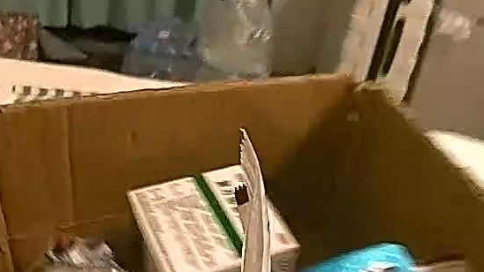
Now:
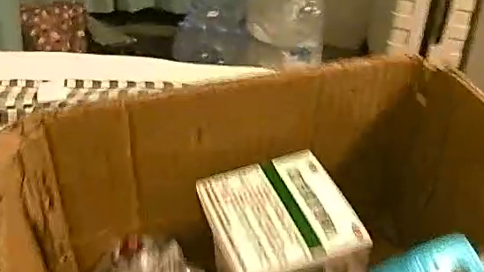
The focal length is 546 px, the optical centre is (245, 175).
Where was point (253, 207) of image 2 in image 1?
[182, 213]
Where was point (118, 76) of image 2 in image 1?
[65, 85]
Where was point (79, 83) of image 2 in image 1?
[27, 90]
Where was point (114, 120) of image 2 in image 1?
[54, 121]
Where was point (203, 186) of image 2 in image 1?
[135, 193]
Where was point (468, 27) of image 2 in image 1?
[415, 61]
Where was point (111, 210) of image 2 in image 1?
[48, 208]
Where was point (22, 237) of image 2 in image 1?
out of view
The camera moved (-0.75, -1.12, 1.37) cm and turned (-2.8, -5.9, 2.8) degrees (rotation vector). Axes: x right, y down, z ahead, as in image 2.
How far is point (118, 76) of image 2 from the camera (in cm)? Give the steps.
Same point in image 1: (65, 85)
Lens distortion: too large to triangulate
Depth ~ 55.1 cm
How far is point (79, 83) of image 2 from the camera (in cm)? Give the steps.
Same point in image 1: (27, 90)
Lens distortion: too large to triangulate
Depth ~ 53.6 cm
